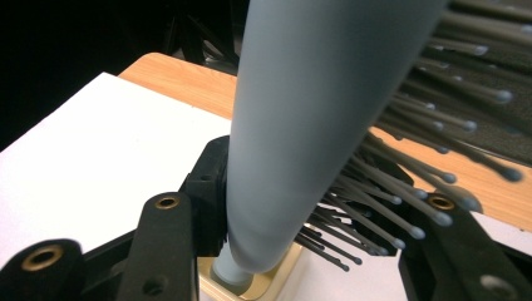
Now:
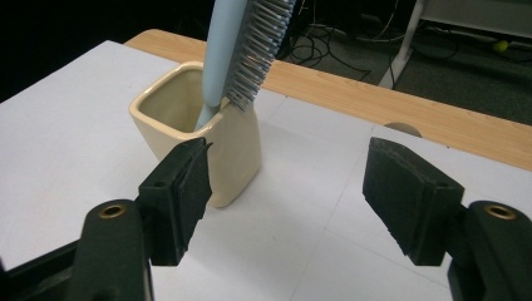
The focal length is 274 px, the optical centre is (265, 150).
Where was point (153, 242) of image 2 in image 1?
on the gripper
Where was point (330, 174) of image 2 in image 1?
[388, 270]
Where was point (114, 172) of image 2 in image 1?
hidden
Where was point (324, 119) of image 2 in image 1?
hidden
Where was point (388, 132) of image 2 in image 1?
hidden
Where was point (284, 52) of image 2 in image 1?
hidden
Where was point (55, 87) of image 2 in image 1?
[49, 138]
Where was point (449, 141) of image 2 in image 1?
[514, 211]
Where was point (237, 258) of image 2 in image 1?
out of view
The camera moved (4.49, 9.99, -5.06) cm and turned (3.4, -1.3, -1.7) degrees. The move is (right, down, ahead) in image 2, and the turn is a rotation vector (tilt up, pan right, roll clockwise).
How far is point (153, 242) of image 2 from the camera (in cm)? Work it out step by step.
Same point in image 1: it moves with the camera, so can't triangulate
Estimated depth ≈ 7.3 cm
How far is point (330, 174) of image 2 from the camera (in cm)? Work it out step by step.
Same point in image 1: (388, 270)
Lens distortion: small
Corrected for the turn = (388, 270) rotated by (-3.4, 1.3, 1.7) degrees = (395, 295)
Disparity in y = 295 − 174 = 121 px
Pixels from centre = 295 − 150 = 145 px
Depth = (focal length × move down − pixels from centre × move ahead) ÷ disparity = (274 × 9.99 − 145 × (-5.06)) ÷ 121 = (2737.26 − (-733.7)) ÷ 121 = 3470.96 ÷ 121 = 28.7 cm
